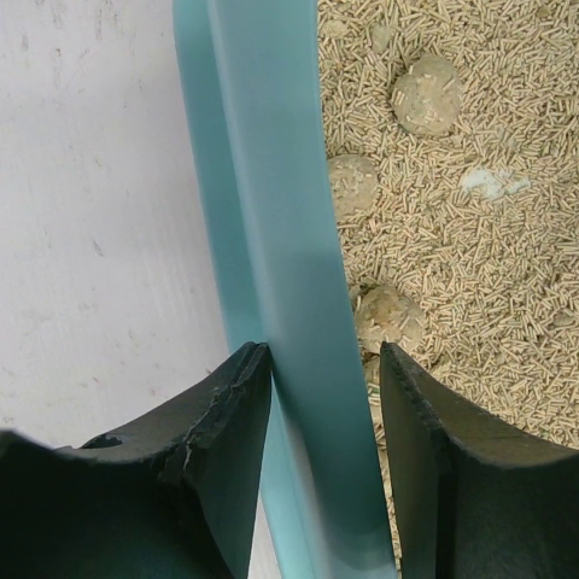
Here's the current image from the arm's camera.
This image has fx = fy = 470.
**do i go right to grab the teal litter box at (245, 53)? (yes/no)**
No.

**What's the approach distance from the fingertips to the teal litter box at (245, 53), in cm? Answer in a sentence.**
The along-axis distance from the fingertips to the teal litter box at (245, 53) works out to 0.9 centimeters.

